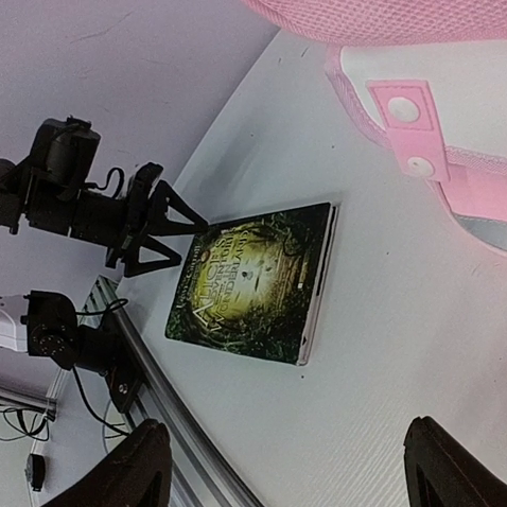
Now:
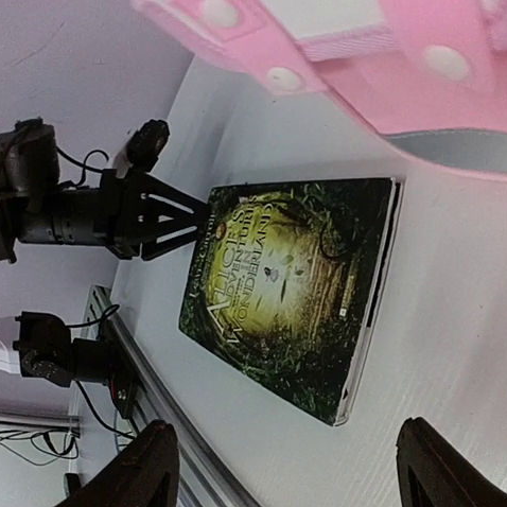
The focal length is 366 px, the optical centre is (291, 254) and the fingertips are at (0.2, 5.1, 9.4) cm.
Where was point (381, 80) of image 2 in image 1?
[478, 183]
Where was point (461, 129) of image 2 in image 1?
out of view
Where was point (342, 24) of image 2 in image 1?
[486, 149]
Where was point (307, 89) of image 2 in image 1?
[429, 177]
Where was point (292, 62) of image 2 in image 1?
[434, 158]
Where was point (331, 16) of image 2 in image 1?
[483, 142]
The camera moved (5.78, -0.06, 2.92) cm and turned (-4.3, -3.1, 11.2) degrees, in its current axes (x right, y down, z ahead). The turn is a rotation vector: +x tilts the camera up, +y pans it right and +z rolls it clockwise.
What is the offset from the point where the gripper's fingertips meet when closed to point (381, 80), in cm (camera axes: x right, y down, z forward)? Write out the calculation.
Match in image 1: (478, 183)
Lens distortion: too large to triangulate
Depth by eye ~ 11.9 cm
Right of the camera ~ 3.2 cm
Down from the camera ~ -6.3 cm
From the fingertips = (right, down, depth) - fingertips = (3.2, -6.3, 11.9) - (0.2, 5.1, 9.4) = (3.0, -11.4, 2.5) cm
Between the fingers? no
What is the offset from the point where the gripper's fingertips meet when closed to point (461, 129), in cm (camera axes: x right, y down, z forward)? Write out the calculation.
Match in image 1: out of view, so can't triangulate
Depth by eye ~ 13.8 cm
Right of the camera ~ 7.2 cm
Down from the camera ~ -5.3 cm
From the fingertips = (right, down, depth) - fingertips = (7.2, -5.3, 13.8) - (0.2, 5.1, 9.4) = (7.0, -10.4, 4.4) cm
Between the fingers? no
